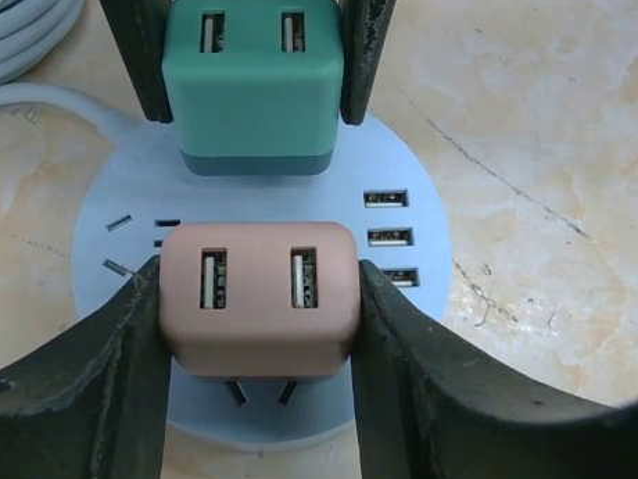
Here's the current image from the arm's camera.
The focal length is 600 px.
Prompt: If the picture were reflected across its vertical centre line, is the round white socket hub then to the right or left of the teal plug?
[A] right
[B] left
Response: A

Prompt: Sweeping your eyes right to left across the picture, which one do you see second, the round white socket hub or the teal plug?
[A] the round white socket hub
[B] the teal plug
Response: A

